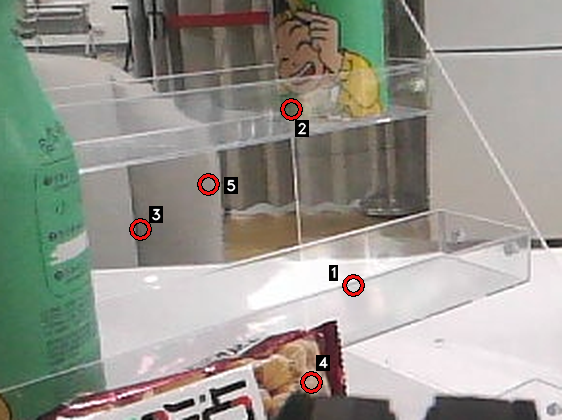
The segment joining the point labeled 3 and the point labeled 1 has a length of 1214 millimetres.
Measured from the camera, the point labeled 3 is 1655 millimetres away.
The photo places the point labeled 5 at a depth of 1675 millimetres.
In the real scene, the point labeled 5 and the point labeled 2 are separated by 1162 millimetres, point to point.
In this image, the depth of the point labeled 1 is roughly 471 millimetres.
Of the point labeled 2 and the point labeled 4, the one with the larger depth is the point labeled 2.
